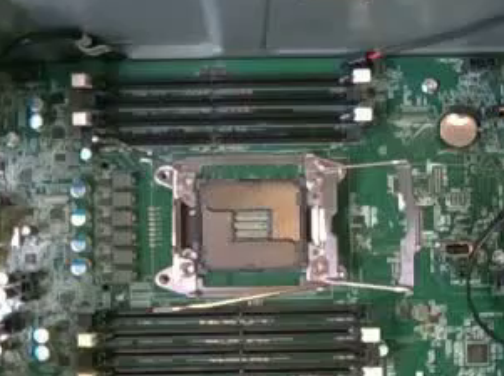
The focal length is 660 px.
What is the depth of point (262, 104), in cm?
36.0
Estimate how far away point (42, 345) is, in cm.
35.1
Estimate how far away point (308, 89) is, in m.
0.360
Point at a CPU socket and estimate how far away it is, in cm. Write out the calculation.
Position in the image: (250, 213)
Opposite edges: (174, 225), (331, 223)
Size in the image = √((331 − 174)² + (225 − 223)²) = 157 px
Actual size ≈ 8.5 cm
Depth = focal length × actual size / size in the image = 660 × 8.5 / 157 = 35.7 cm
